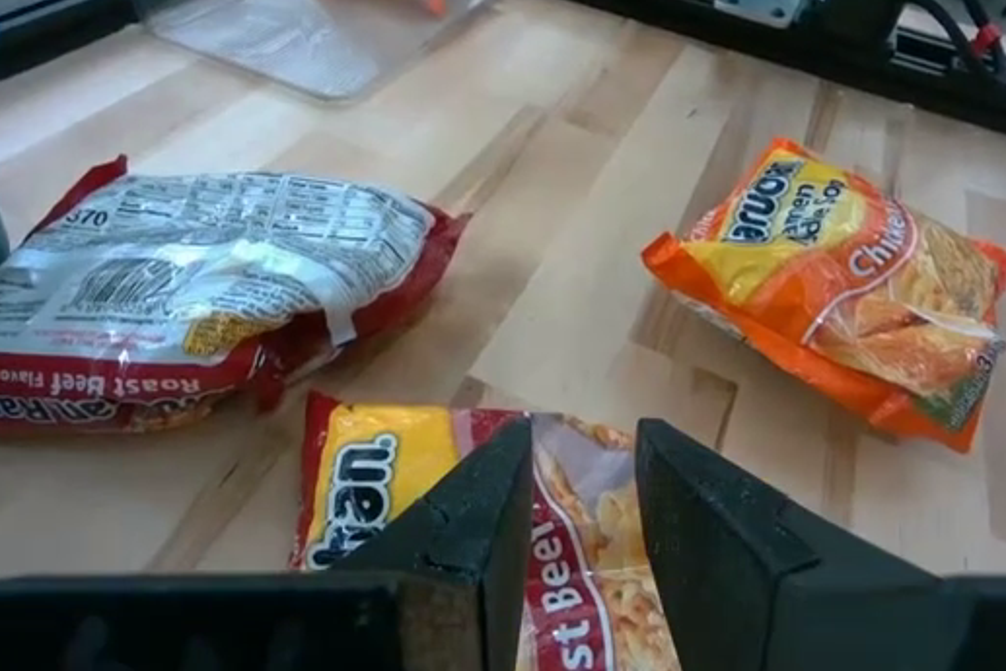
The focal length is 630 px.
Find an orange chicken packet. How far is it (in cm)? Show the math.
Location: (835, 271)
Edge pixels: (703, 218), (991, 364)
Size in the image = sqrt((991 - 703)^2 + (364 - 218)^2) = 323 px
Real size: about 10.8 cm
Distance = focal length * real size / size in the image = 630 * 10.8 / 323 = 21.1 cm
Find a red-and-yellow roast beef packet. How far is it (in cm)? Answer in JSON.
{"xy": [368, 494], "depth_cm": 15.0}
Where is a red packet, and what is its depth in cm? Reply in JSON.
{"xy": [174, 288], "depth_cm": 17.0}
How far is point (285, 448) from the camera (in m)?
0.19
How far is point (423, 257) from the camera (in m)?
0.21
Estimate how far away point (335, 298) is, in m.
0.18
